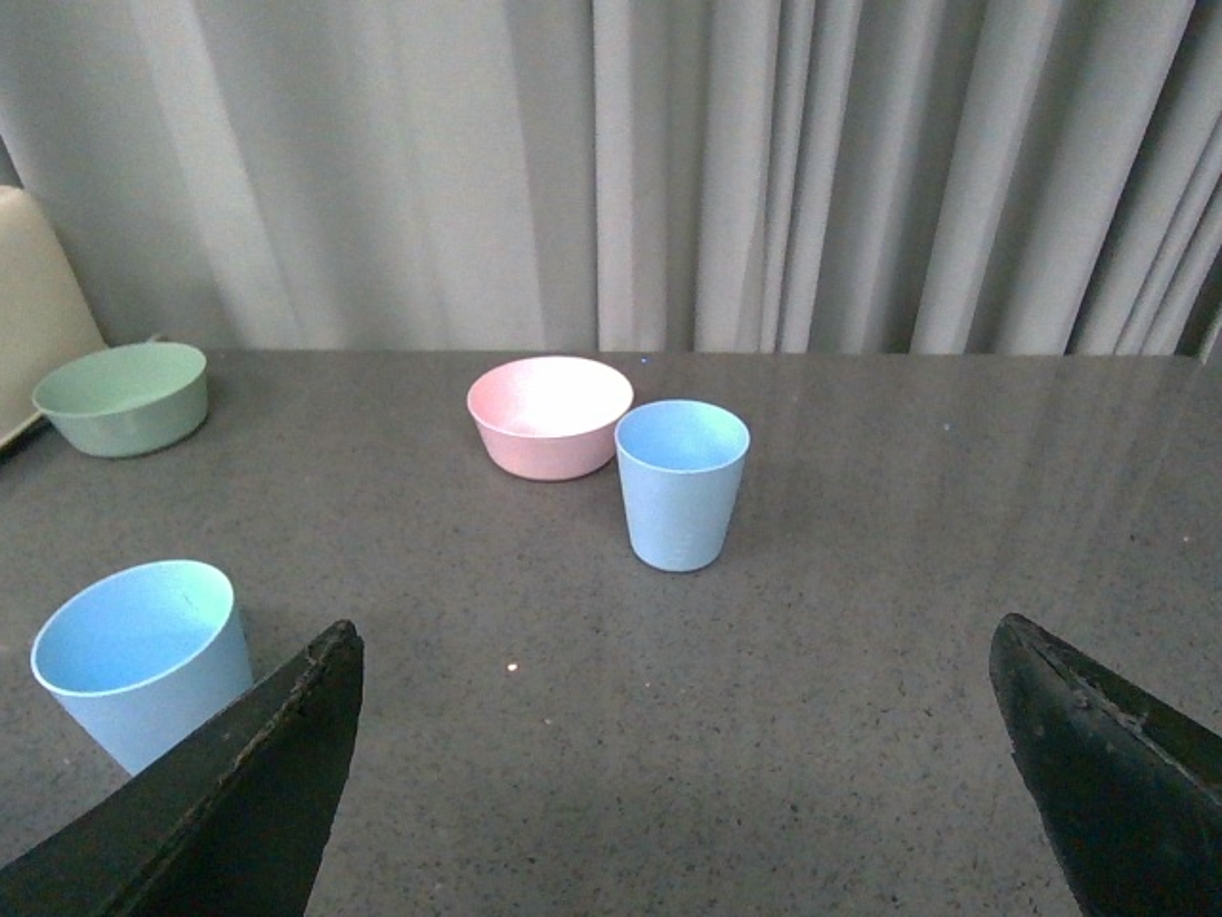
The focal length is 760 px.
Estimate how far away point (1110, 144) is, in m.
0.59
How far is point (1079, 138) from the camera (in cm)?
60.4
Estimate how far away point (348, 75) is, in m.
0.61
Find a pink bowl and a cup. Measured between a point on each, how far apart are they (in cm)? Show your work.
Pink bowl: at (545, 411), depth ≈ 61.2 cm
Cup: at (680, 449), depth ≈ 47.9 cm
Gap across the image ≈ 10.2 cm
Depth gap = 61.2 - 47.9 = 13.3 cm
Total distance = √(gap across the image² + depth gap²) = √(10.2² + 13.3²) = 16.8 cm
